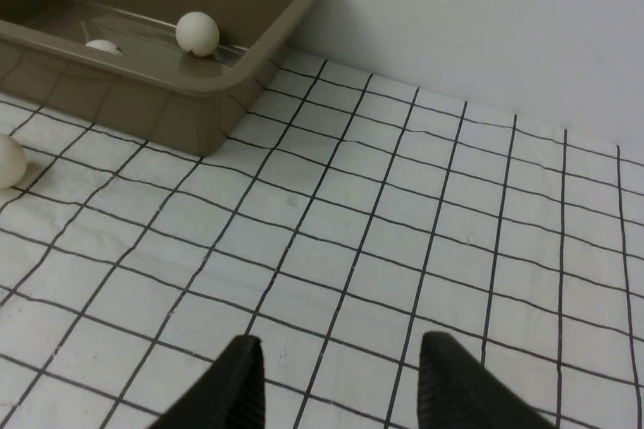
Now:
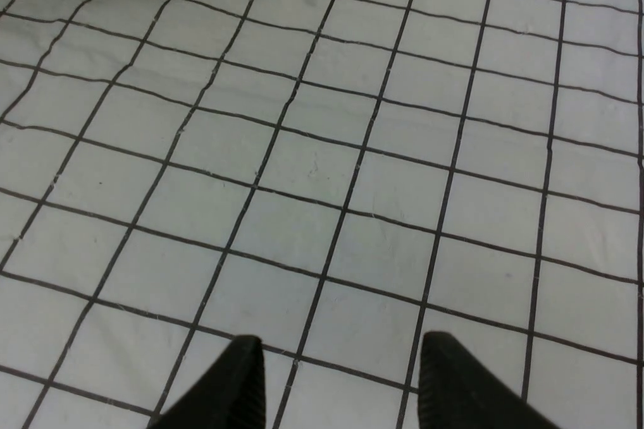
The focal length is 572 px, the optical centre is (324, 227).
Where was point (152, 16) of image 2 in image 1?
[157, 206]
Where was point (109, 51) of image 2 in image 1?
[116, 235]
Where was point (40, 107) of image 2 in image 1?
[50, 282]
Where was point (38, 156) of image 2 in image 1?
[42, 328]
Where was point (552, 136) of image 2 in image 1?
[486, 339]
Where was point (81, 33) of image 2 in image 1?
[93, 217]
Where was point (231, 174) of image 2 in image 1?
[210, 355]
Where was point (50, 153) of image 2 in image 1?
[54, 326]
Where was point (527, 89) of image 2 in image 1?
[467, 294]
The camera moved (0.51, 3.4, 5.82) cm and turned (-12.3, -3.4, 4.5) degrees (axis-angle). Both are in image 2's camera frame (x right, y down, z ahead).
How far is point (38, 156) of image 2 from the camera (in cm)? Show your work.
In image 1: (42, 328)
Lens distortion: small
Without the rotation = (42, 328) rotated by (12.3, 3.4, -4.5) degrees = (91, 223)
Parallax in y = 223 − 156 = 67 px
Pixels from centre = 223 − 227 = -4 px
Depth = (focal length × move down − pixels from centre × move ahead) ÷ parallax = (572 × 3.4 − (-4) × 5.82) ÷ 67 = (1944.8 − (-23.28)) ÷ 67 = 1968.08 ÷ 67 = 29.4 cm
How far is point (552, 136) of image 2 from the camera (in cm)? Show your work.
In image 1: (486, 339)
Lens distortion: small
Without the rotation = (486, 339) rotated by (12.3, 3.4, -4.5) degrees = (524, 201)
Parallax in y = 201 − 136 = 65 px
Pixels from centre = 201 − 227 = -26 px
Depth = (focal length × move down − pixels from centre × move ahead) ÷ parallax = (572 × 3.4 − (-26) × 5.82) ÷ 65 = (1944.8 − (-151.32)) ÷ 65 = 2096.12 ÷ 65 = 32.2 cm
